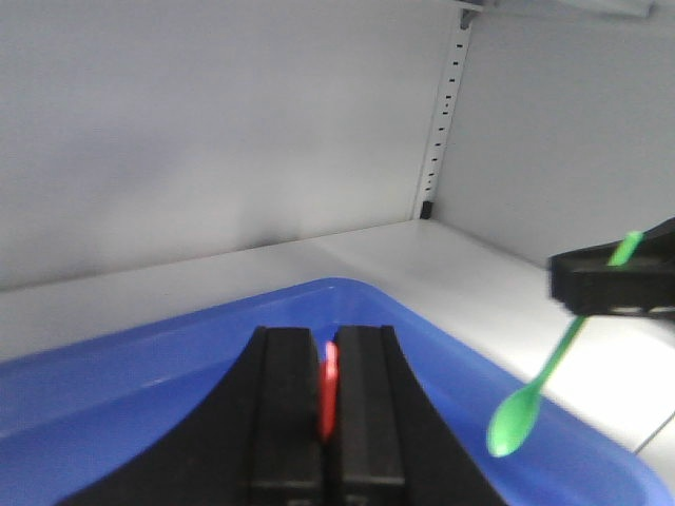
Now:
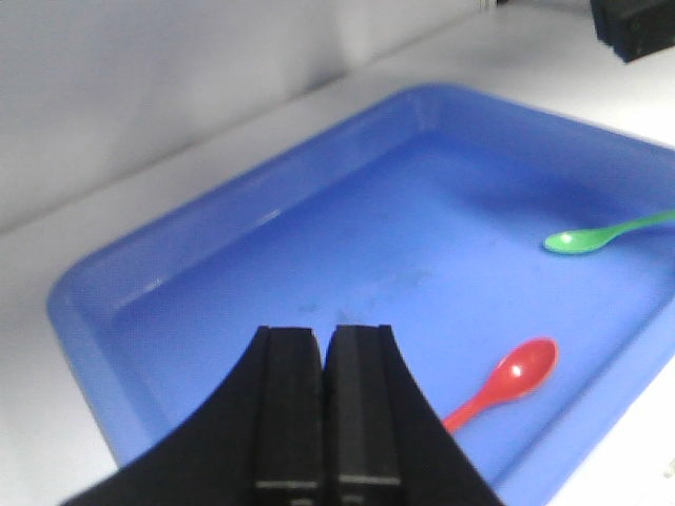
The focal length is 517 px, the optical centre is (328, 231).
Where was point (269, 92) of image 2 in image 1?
[195, 243]
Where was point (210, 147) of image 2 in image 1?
[115, 283]
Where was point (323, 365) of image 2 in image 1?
on the gripper
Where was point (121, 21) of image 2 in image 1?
[67, 142]
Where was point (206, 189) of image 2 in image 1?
[94, 330]
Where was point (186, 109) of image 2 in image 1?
[102, 239]
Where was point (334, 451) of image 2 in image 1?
on the gripper
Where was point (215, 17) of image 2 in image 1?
[164, 163]
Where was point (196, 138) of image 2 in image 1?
[103, 270]
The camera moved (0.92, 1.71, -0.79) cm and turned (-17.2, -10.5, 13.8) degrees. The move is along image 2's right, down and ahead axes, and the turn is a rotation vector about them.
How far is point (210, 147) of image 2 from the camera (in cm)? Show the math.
In image 1: (115, 283)
Lens distortion: small
Without the rotation = (115, 283) rotated by (17.2, 10.5, -13.8) degrees = (218, 165)
Shift in y = 165 - 147 = 18 px
Pixels from centre = 165 - 231 = -66 px
Depth = (focal length * move down - pixels from centre * move ahead) / shift = (517 * 1.71 - (-66) * (-0.79)) / 18 = (884.07 - 52.14) / 18 = 831.93 / 18 = 46.2 cm
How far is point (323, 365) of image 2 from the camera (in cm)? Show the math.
In image 1: it moves with the camera, so can't triangulate
Estimated depth: about 10.5 cm
